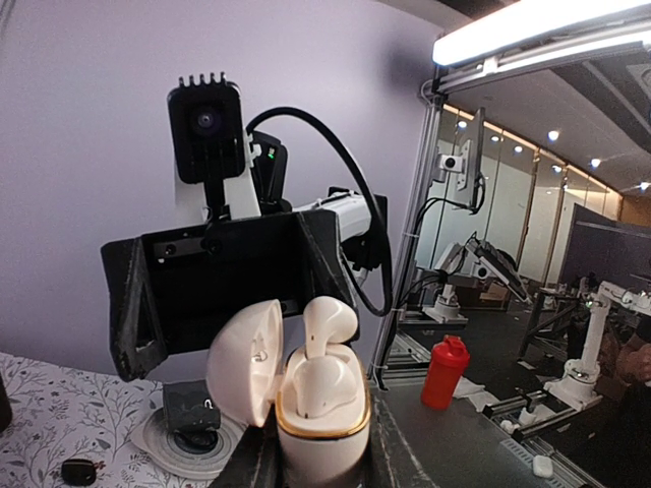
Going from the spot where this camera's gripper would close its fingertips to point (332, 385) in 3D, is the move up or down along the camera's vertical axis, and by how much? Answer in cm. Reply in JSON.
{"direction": "up", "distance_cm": 1.9}

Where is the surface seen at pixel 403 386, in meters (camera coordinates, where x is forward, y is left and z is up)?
(0.817, -0.207, -0.377)

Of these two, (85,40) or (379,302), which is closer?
(85,40)

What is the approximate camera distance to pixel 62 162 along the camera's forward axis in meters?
0.552

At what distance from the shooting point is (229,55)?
0.615m

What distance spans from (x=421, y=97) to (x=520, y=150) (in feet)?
13.941

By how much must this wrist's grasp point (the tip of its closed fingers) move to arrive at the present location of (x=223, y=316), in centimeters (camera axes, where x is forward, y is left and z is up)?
(8.9, 5.5, 0.9)

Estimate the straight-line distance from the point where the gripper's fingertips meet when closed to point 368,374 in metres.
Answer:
0.822

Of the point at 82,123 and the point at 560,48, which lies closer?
the point at 560,48

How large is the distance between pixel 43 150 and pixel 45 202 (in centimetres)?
10.7

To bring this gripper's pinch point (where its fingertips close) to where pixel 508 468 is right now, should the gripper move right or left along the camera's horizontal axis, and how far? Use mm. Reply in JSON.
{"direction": "right", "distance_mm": 362}

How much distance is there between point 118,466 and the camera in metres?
0.382

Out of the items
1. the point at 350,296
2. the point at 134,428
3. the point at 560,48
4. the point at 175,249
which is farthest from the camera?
the point at 134,428

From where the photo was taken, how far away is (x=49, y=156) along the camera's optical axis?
0.540 meters

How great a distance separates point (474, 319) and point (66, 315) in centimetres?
444.0

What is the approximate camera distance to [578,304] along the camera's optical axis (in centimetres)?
255.8

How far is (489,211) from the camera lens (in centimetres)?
408.5

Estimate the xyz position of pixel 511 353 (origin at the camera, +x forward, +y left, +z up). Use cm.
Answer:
(313.8, -197.7, -119.5)

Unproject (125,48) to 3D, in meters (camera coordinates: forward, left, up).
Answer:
(0.549, 0.395, 0.384)

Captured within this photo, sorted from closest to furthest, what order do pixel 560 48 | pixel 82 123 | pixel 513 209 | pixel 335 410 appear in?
1. pixel 335 410
2. pixel 560 48
3. pixel 82 123
4. pixel 513 209

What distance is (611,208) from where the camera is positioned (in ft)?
14.220

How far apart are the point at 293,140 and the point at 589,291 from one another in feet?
11.017

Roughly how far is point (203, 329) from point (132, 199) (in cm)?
54.8

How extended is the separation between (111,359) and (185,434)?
30.3 cm

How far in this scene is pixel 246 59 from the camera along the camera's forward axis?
24.66 inches

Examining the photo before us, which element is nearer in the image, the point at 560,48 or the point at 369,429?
the point at 369,429

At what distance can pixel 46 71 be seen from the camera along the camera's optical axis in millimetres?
502
